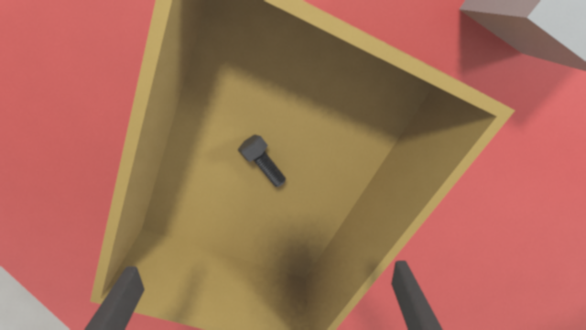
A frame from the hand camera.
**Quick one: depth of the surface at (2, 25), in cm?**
17

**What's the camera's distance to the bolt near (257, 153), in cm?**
19

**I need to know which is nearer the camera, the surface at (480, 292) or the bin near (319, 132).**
bin near (319, 132)

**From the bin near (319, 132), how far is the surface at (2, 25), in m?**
0.18

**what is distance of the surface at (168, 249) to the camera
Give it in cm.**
23

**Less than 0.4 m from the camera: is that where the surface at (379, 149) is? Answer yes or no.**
yes

